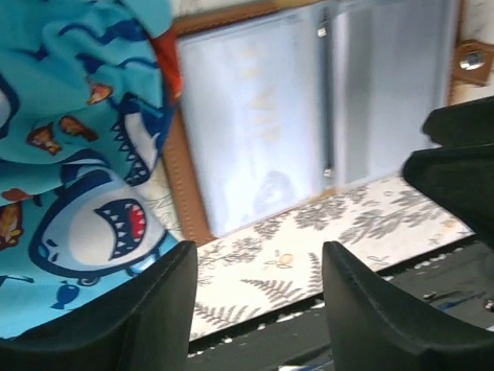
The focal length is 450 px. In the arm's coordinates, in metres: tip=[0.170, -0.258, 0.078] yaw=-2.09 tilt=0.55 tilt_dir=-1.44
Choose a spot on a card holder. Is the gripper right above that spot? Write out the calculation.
Card holder: at (319, 70)
Where the gripper would land: (205, 169)
Offset right in the picture ≈ 0.054 m
Offset up in the picture ≈ 0.036 m
Picture right, in the arm's axes = (cos(yaw), sin(yaw)) = (cos(-2.09), sin(-2.09)) = (-0.496, -0.868)
Picture up, in the arm's axes = (-sin(yaw), cos(yaw)) = (0.868, -0.496)
Move = offset right × picture right + offset up × picture up = 0.054 × (-0.496, -0.868) + 0.036 × (0.868, -0.496) = (0.004, -0.065) m
Target = tip + move = (0.170, -0.258) + (0.004, -0.065) = (0.174, -0.323) m
Length of the move = √(0.004² + (-0.065)²) = 0.065 m
Lined up (within 0.02 m)? 0.065 ≥ 0.02, so no
